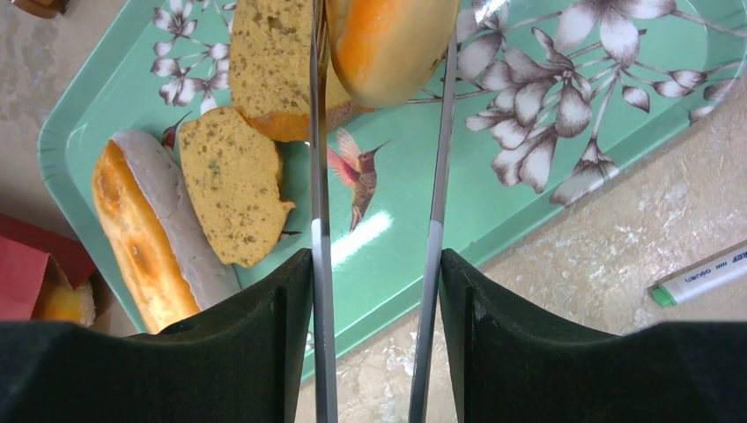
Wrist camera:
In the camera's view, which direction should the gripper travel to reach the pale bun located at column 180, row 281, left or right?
left
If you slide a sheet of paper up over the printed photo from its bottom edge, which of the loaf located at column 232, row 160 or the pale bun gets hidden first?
the pale bun
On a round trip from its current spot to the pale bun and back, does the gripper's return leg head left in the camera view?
no
